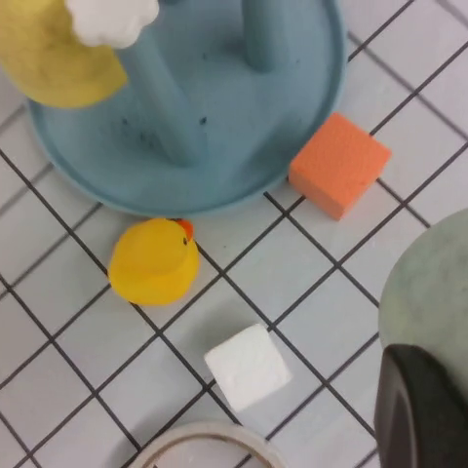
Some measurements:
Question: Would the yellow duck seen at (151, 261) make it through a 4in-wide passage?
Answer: yes

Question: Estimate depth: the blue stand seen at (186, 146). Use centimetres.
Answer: The camera sees the blue stand seen at (186, 146) at a depth of 32.1cm.

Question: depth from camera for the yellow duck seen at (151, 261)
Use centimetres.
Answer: The distance from the camera to the yellow duck seen at (151, 261) is 30.1cm.

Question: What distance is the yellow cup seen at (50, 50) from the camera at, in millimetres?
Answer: The yellow cup seen at (50, 50) is at a depth of 249mm.

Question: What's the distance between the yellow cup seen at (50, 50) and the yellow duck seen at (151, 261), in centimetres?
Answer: Measured point to point, the yellow cup seen at (50, 50) and the yellow duck seen at (151, 261) are 11.1cm apart.

